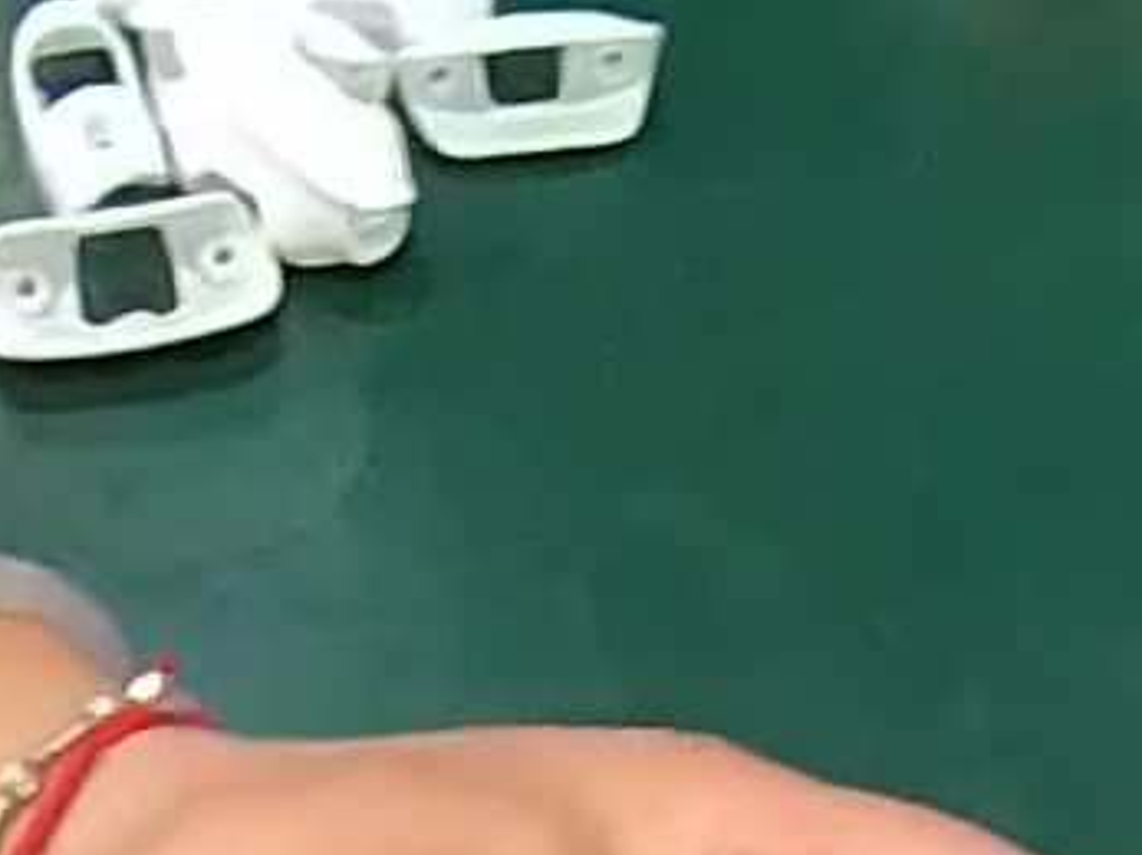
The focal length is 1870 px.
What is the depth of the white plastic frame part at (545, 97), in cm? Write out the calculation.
Edge pixels: (395, 91), (660, 67)
True size: about 5.4 cm
Apparent size = sqrt((660 - 395)^2 + (91 - 67)^2) = 266 px
Distance = focal length * true size / apparent size = 1870 * 5.4 / 266 = 38.0 cm
